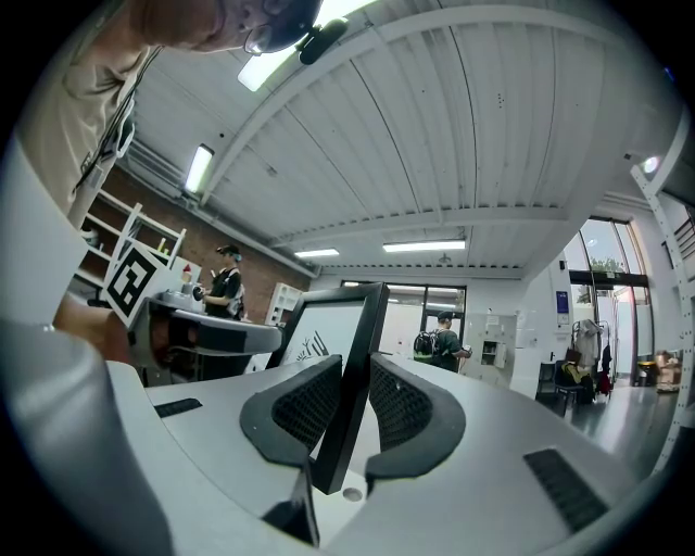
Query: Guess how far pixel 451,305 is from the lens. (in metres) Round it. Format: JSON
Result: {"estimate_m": 3.6}
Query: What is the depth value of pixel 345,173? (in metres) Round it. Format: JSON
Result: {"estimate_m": 1.9}
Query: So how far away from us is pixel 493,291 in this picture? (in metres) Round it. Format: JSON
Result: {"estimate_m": 3.0}
